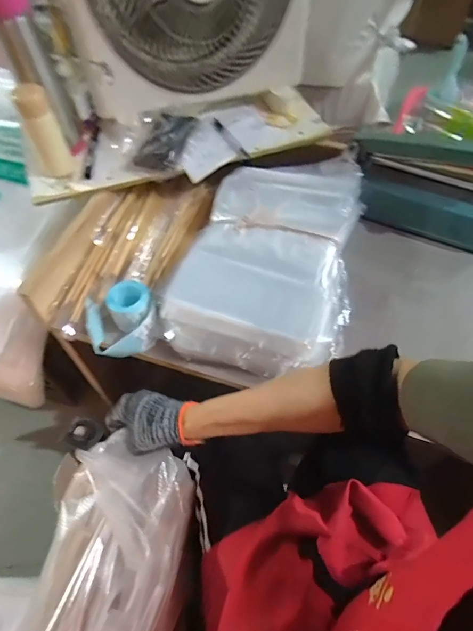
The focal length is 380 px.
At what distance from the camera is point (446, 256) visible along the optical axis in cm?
70.3

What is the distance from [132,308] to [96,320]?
0.057m

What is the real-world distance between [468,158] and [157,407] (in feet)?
1.961

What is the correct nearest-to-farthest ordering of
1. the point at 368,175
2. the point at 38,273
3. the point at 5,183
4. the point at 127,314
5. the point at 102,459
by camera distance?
the point at 102,459 < the point at 127,314 < the point at 38,273 < the point at 368,175 < the point at 5,183

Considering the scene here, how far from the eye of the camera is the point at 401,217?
2.311ft

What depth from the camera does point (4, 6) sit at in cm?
58.9

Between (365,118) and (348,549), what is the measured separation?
992mm

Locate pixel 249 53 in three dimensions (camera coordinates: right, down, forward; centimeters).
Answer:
(2.4, -46.4, 77.9)

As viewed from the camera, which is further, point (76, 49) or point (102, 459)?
point (76, 49)

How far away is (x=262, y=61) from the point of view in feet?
2.625

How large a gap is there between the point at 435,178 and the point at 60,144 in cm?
62.3

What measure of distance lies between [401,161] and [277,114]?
267 mm

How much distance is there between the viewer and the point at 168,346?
0.552 m

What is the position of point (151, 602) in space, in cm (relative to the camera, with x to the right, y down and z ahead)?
(-8.6, 28.9, 34.2)

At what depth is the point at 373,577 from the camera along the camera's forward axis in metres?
0.412

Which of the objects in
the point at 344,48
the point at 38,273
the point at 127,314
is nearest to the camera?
the point at 127,314

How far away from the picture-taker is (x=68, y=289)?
0.627 m

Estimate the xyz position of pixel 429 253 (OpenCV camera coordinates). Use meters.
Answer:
(0.350, -0.104, 0.712)

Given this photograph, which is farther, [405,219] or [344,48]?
[344,48]

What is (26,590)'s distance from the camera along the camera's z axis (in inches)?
29.85

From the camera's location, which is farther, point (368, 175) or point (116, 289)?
point (368, 175)

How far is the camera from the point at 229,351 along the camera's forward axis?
52.6 cm

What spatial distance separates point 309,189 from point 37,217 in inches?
21.21
